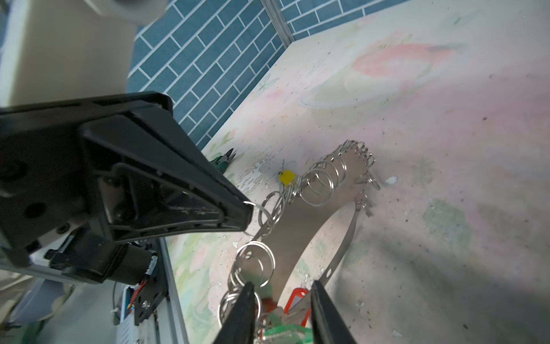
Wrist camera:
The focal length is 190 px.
(1) Depth reading at the yellow tag (mm)?
Solution: 319 millimetres
(2) Which direction and how far sideways to align the fingertips with the yellow tag (mm)?
Solution: right: 13 millimetres
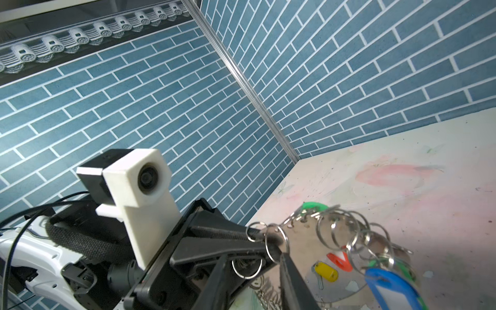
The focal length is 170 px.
(3) Depth reading at the yellow-tagged key (mm)?
Solution: 329 millimetres
(4) Which direction and how far sideways to align the fingertips with the yellow-tagged key (mm)?
Solution: right: 138 millimetres
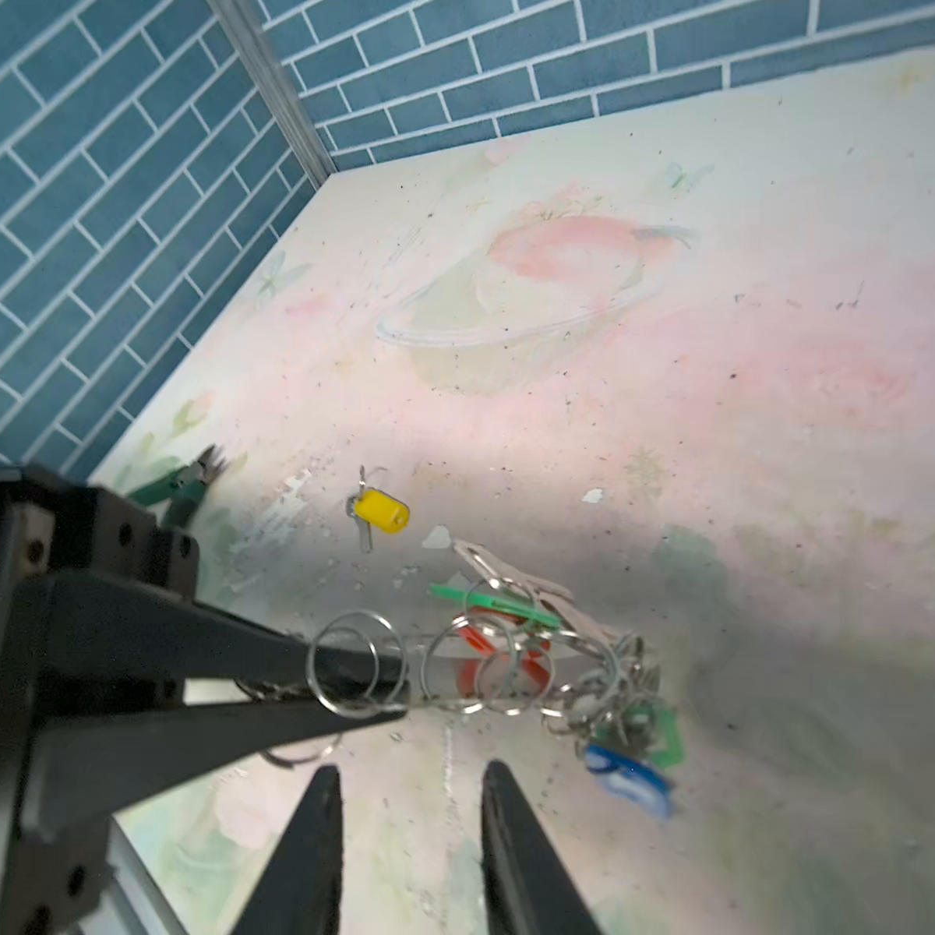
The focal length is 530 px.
(5) Depth reading at the yellow-tagged key (mm)?
Solution: 376 millimetres
(6) Which direction and how far sideways to align the fingertips with the yellow-tagged key (mm)?
Solution: left: 10 millimetres
